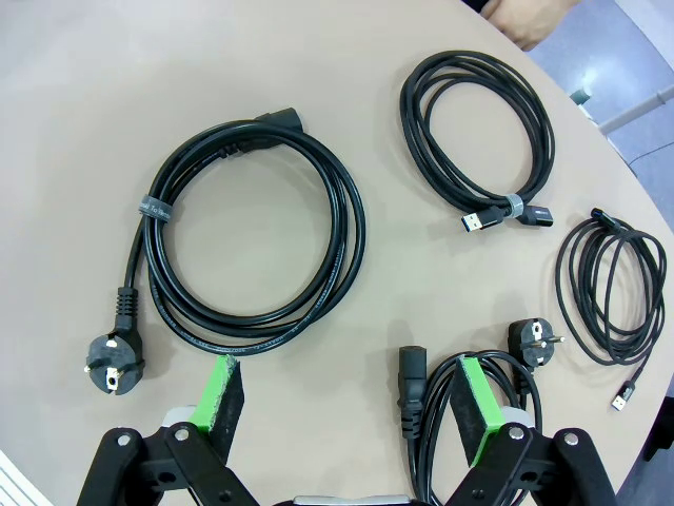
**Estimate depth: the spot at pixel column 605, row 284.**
Estimated at 30.5 centimetres.

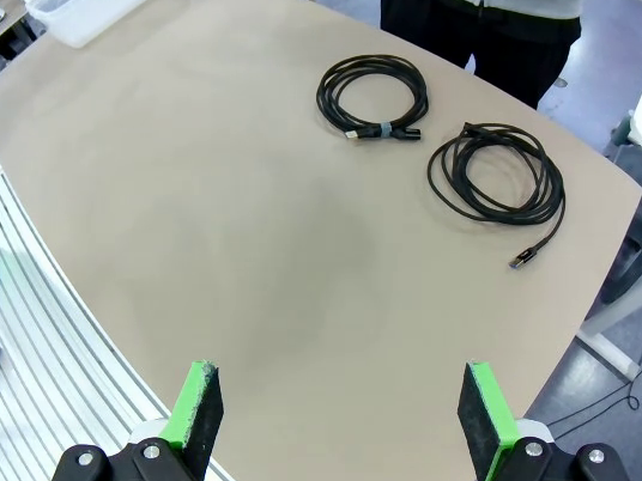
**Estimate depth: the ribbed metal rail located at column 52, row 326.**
Estimated at 64.0 centimetres.

